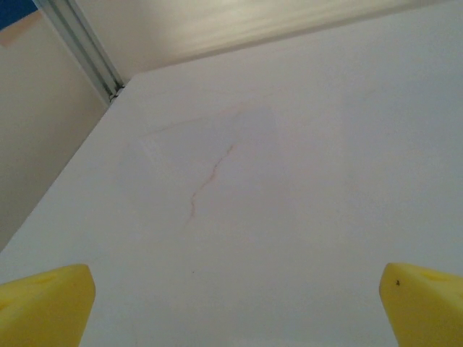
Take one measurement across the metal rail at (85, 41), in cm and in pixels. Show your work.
Real size ≈ 4.4 cm
Edges: (71, 51), (94, 36)
Size in pixels = sqrt((94 - 71)^2 + (51 - 36)^2) = 27 px
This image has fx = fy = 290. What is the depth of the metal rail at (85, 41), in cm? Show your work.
Distance from the camera = focal length * real size / size in pixels = 290 * 4.4 / 27 = 47.3 cm
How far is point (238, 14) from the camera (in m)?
0.41
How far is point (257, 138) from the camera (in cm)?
26.4
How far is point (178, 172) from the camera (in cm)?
26.3
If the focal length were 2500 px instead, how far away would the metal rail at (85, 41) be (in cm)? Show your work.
Distance from the camera = focal length * real size / size in pixels = 2500 * 4.4 / 27 = 407.4 cm
